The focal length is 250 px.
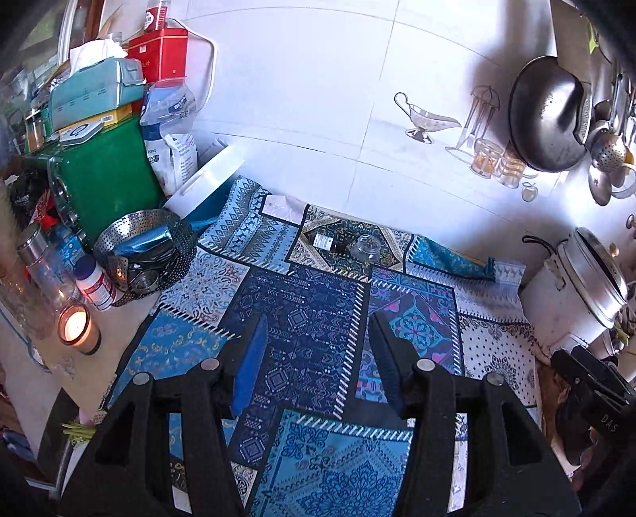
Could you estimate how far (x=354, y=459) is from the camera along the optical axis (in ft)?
0.740

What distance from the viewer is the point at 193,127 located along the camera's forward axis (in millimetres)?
437

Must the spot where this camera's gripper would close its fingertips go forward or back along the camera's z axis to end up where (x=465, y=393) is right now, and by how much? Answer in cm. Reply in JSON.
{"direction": "back", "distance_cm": 7.3}

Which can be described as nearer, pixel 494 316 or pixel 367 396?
pixel 367 396

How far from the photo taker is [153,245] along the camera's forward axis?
33.9cm

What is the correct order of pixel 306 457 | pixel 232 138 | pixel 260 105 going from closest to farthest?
pixel 306 457 < pixel 260 105 < pixel 232 138

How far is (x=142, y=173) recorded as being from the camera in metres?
0.359

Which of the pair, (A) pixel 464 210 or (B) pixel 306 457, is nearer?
(B) pixel 306 457

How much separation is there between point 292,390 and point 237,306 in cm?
15.4

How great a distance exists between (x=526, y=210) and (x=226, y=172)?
60.6 centimetres

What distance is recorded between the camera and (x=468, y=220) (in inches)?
17.52

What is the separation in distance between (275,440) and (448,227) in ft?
1.623

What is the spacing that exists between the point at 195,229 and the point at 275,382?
0.963ft

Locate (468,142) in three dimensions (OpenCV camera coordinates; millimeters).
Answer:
(272, -208, 347)

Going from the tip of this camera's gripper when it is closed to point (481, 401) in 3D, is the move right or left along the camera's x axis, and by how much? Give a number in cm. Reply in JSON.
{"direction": "right", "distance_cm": 5.0}

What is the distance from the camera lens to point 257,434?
234 millimetres

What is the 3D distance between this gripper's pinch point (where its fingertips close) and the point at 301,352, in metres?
0.224

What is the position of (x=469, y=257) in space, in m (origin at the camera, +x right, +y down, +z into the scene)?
(0.351, 0.000, 0.494)

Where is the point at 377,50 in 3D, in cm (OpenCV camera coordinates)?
(9.5, -33.8, 28.6)

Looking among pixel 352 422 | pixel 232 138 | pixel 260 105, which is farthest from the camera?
pixel 232 138

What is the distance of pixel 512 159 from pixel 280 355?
534mm

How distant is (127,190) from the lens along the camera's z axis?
0.339 m

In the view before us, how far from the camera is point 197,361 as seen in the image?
28.4 cm

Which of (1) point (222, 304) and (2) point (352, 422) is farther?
(1) point (222, 304)

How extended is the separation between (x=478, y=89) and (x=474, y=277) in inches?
15.78

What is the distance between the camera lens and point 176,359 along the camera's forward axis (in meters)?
0.279

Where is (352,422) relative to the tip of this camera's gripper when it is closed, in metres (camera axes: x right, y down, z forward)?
(0.045, 0.180, 0.134)
